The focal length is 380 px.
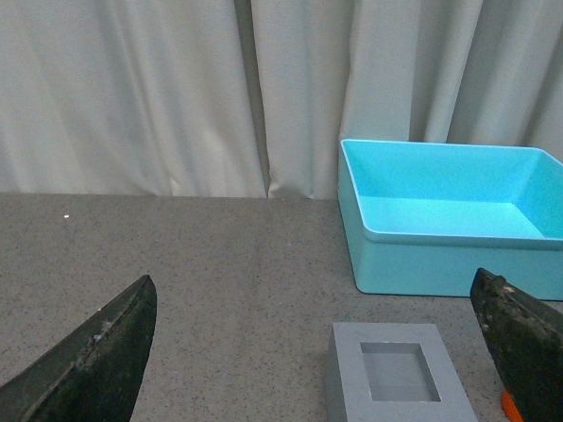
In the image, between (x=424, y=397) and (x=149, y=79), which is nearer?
(x=424, y=397)

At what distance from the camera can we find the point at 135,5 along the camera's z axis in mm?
474

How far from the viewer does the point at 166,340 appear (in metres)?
0.391

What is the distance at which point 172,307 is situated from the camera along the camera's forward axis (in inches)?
16.86

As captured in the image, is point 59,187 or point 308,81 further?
point 59,187

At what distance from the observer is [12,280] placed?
452mm

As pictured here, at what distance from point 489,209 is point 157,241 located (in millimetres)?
537

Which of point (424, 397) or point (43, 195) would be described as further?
point (43, 195)

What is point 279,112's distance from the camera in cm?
53.6

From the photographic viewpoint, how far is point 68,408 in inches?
2.43

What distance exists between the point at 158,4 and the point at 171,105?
13.1 cm

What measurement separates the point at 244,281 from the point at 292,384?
0.149 metres

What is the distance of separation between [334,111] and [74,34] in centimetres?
37.4

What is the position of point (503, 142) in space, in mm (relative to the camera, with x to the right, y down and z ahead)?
(364, -113, 624)

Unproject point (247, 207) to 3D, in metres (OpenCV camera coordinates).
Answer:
(-0.056, -0.006, 0.614)

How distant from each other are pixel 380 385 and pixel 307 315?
147 millimetres

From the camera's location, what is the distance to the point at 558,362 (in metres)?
0.073

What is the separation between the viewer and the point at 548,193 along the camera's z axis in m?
0.575

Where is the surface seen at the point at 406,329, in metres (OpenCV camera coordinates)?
(0.105, 0.100, 0.318)

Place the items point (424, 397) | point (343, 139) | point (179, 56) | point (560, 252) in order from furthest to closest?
point (343, 139) → point (179, 56) → point (560, 252) → point (424, 397)

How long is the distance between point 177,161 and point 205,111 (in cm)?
9.4

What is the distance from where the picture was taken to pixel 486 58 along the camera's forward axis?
552 millimetres

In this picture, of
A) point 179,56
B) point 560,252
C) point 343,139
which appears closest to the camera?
point 560,252
